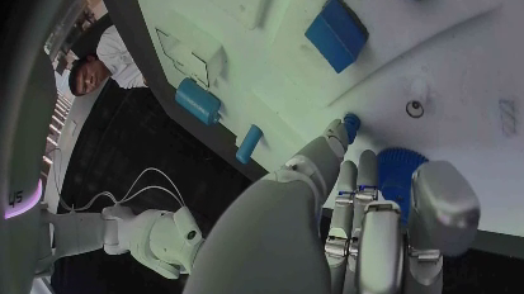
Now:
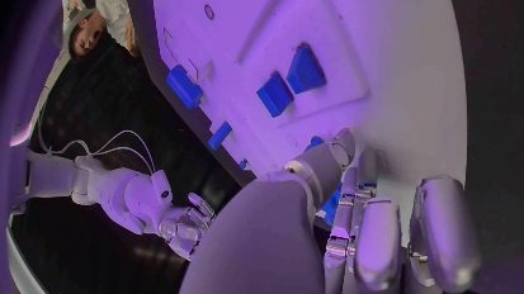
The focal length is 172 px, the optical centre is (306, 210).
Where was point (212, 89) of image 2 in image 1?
[230, 90]
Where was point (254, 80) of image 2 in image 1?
[287, 40]
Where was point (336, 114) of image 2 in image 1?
[429, 55]
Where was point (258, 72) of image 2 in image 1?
[292, 23]
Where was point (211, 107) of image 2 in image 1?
[232, 116]
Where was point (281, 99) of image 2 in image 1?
[343, 40]
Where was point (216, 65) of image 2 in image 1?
[229, 52]
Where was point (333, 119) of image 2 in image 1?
[422, 65]
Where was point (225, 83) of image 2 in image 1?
[244, 72]
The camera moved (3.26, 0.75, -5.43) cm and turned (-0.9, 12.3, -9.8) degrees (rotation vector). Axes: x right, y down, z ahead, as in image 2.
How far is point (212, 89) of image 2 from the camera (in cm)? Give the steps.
Match in image 1: (230, 90)
Lens distortion: too large to triangulate
Depth by eye: about 20.7 cm
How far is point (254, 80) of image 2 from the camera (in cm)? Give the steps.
Match in image 1: (287, 40)
Lens distortion: too large to triangulate
Depth by eye: about 13.7 cm
